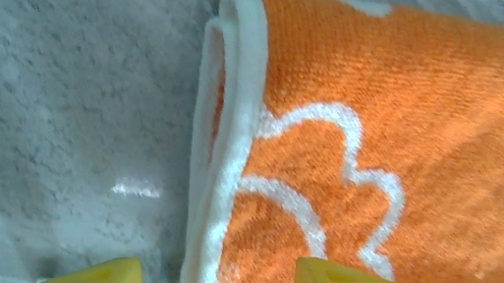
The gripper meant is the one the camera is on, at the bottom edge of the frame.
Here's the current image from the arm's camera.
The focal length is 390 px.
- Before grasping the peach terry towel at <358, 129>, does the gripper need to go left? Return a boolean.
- false
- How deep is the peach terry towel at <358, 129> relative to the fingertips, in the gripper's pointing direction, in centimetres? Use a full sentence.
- Looking down the gripper's axis, the fingertips are behind the peach terry towel at <358, 129> by 3.3 centimetres.
